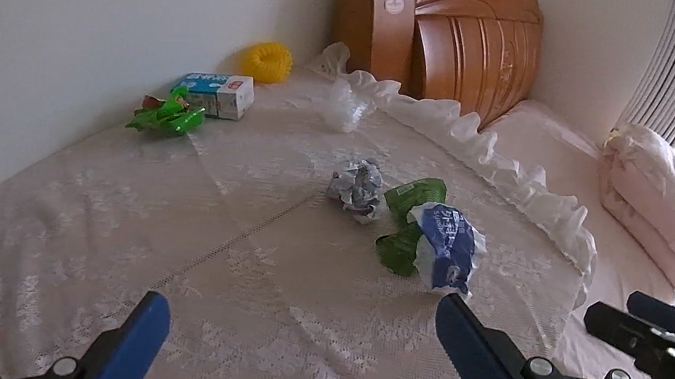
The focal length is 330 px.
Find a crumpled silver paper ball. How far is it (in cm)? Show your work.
Pixel: (357, 185)
Endpoints: (337, 170), (381, 203)
Apparent size = sqrt((381 - 337)^2 + (203 - 170)^2) = 55 px
Real size ≈ 5.2 cm
Distance from the camera = focal length * real size / apparent size = 330 * 5.2 / 55 = 31.2 cm
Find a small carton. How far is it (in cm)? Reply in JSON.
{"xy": [220, 94], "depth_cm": 40.8}
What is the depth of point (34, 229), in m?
0.28
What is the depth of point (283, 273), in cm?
27.8
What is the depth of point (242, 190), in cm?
34.0
